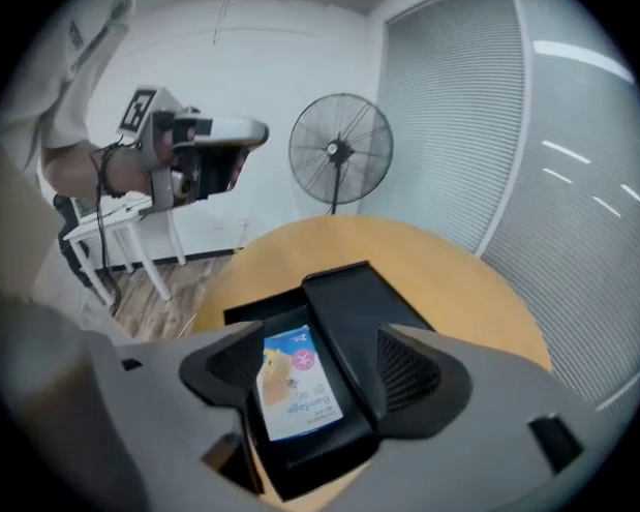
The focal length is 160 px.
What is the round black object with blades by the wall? A standing fan
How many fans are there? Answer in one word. One
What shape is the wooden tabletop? Round
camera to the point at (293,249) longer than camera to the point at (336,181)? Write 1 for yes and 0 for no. 0
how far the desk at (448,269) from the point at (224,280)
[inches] 25.8 inches
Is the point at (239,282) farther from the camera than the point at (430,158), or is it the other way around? the point at (430,158)
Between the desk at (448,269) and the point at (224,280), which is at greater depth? the desk at (448,269)
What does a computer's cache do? It keeps frequently used data close at hand so it can be accessed faster.
